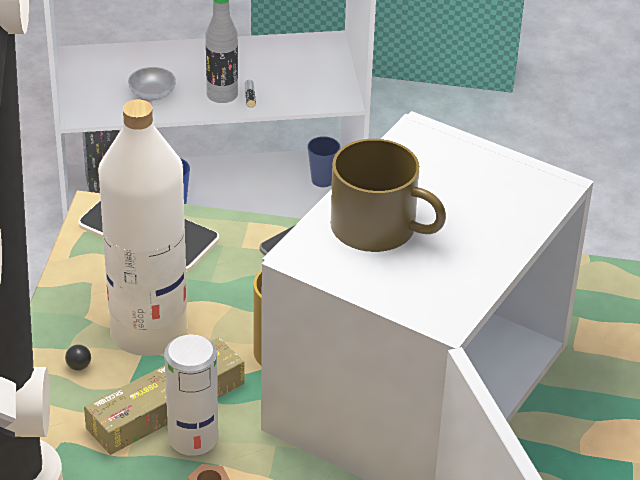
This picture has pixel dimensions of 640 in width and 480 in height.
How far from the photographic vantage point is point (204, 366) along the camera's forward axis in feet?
5.922

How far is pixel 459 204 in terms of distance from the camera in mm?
1840

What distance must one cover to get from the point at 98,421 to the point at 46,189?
1854 millimetres

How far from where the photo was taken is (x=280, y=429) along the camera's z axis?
1.900 metres

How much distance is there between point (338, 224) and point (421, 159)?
15.9 cm

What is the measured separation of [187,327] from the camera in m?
2.030

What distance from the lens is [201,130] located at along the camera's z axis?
383.9cm

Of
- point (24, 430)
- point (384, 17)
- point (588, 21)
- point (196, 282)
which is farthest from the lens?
point (588, 21)

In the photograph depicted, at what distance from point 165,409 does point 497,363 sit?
37.2cm

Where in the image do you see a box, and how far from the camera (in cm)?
(149,403), 189.7 cm

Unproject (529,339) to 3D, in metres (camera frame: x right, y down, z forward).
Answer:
(0.235, 0.112, 2.016)

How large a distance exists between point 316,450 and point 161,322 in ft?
0.757

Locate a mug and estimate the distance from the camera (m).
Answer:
(378, 210), 1.746 m

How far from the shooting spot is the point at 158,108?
3.384 meters

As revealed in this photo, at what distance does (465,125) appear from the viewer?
387.6 centimetres

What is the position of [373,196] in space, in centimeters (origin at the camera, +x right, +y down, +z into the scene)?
(5.2, -4.2, 173.5)

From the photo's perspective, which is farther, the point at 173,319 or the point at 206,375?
the point at 173,319

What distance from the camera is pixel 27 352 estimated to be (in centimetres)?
172.9

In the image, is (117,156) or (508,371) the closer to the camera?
(117,156)
